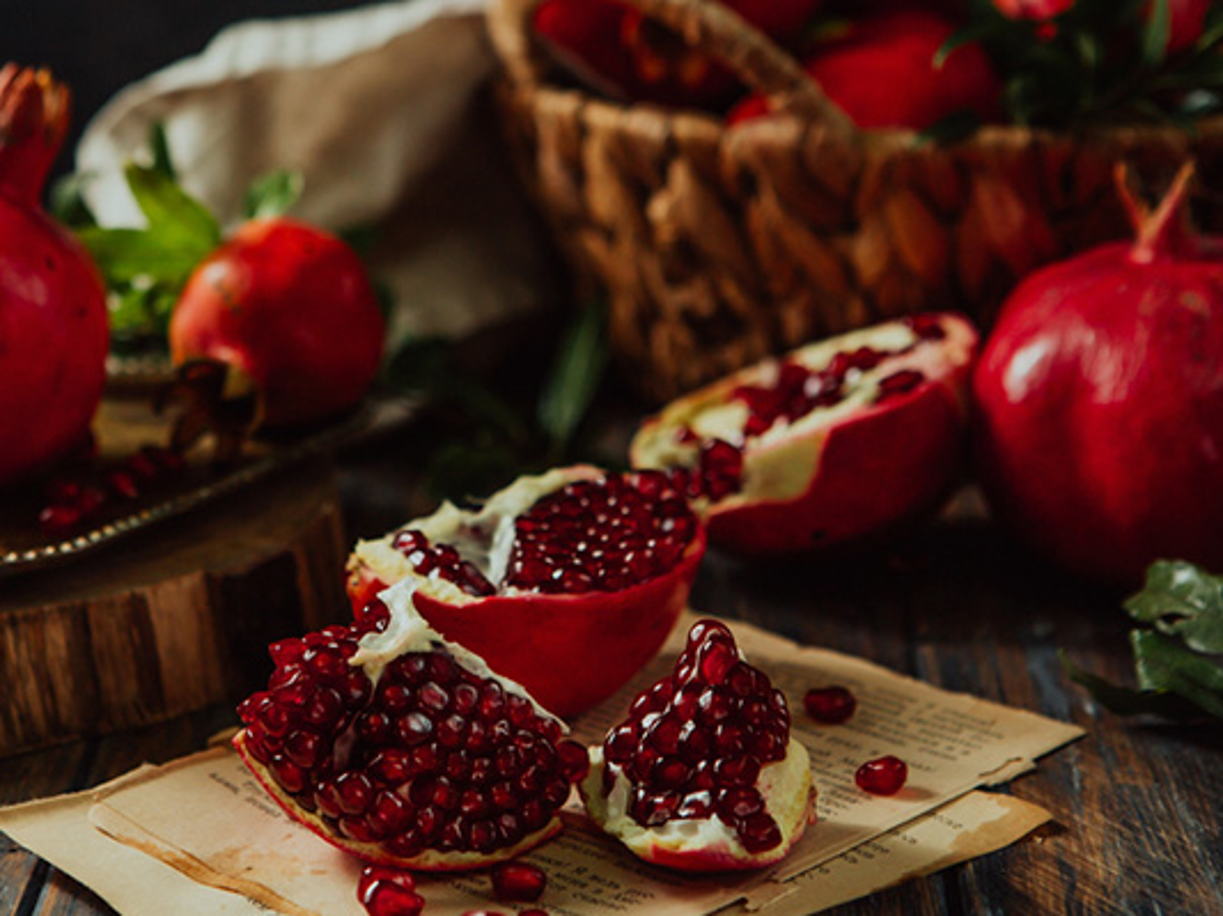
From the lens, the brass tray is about 61.4 cm away.
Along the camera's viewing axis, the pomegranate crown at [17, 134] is 60.4 cm out.
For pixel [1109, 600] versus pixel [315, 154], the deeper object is pixel [315, 154].
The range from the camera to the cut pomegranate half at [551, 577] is 54.1 cm.
